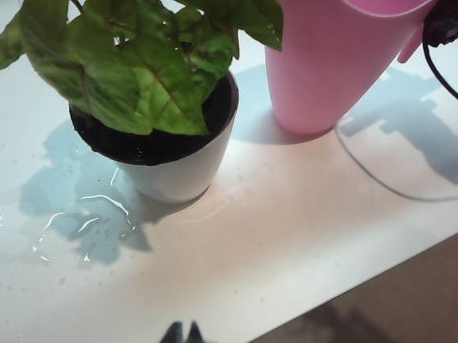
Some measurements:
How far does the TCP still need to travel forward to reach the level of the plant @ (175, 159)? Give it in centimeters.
18.9 cm
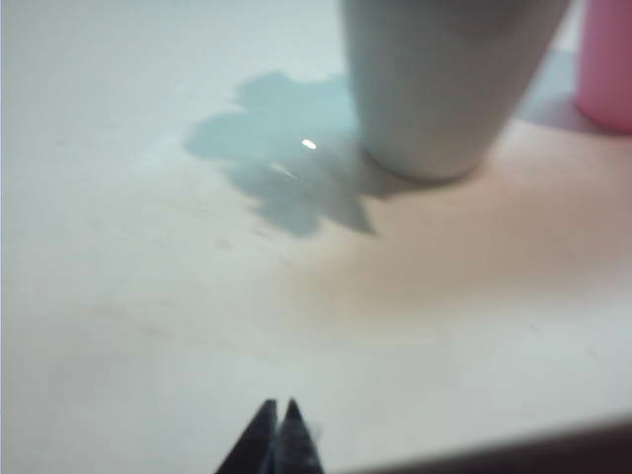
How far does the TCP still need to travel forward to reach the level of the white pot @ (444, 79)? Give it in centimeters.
17.1 cm
